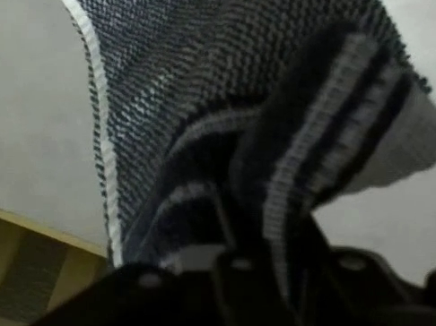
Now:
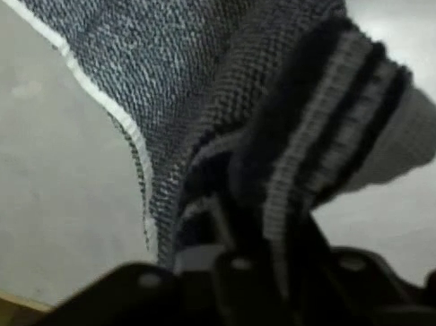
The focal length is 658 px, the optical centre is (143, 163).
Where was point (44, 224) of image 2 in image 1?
out of view
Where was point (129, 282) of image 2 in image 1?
on the gripper
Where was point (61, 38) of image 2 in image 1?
out of view
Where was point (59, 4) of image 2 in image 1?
out of view
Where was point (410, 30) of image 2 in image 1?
out of view
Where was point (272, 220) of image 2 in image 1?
on the gripper
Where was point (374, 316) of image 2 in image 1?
on the gripper
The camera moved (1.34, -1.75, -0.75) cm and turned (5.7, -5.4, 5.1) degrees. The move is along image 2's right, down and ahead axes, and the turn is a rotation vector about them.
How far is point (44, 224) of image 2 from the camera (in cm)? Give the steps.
Match in image 1: out of view, so can't triangulate
Depth by eye ≈ 46.4 cm
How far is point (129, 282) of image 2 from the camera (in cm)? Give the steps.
Match in image 1: it moves with the camera, so can't triangulate
Depth by eye ≈ 11.8 cm
